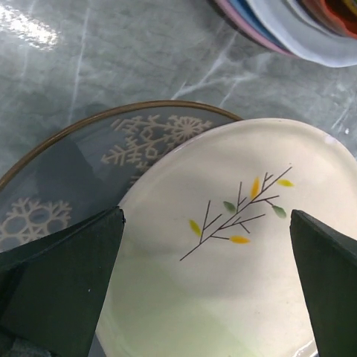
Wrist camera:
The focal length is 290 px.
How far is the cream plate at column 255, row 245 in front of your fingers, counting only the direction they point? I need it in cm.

1.3

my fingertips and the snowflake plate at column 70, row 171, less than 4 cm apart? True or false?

false

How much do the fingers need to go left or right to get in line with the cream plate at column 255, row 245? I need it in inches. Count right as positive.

1.3

